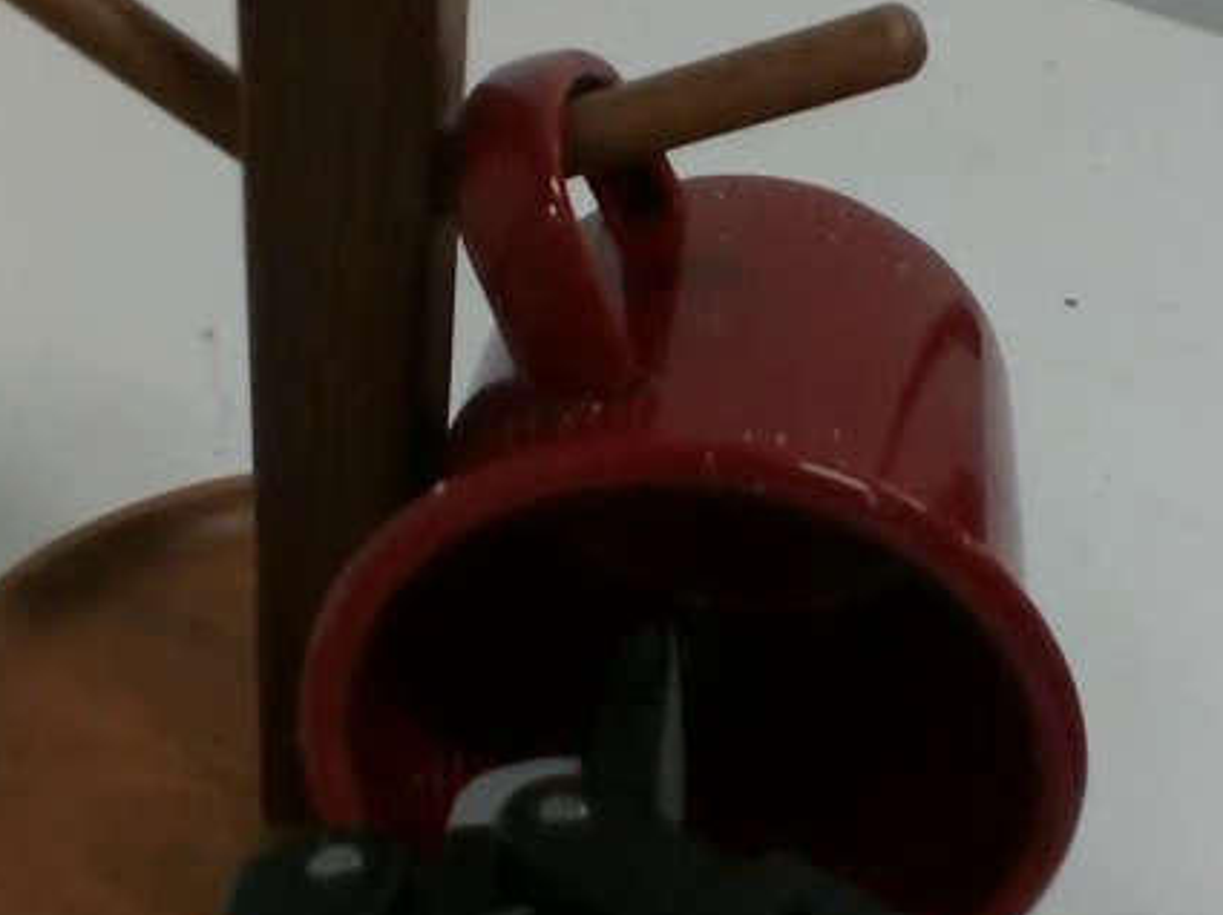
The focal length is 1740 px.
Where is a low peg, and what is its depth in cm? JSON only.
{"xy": [752, 70], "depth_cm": 20.7}
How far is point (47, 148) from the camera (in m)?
0.45
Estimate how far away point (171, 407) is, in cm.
38.1
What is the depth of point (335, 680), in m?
0.21
